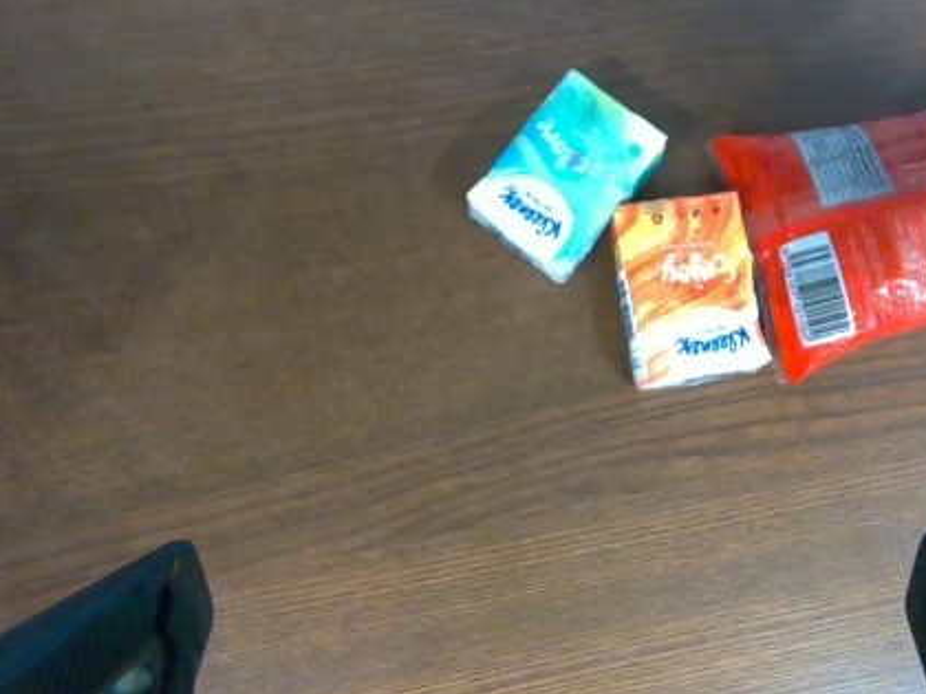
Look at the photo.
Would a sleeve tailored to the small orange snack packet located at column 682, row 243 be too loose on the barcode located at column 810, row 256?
Yes
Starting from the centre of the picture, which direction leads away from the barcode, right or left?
Left
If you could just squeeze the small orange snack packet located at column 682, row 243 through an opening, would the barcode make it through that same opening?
Yes
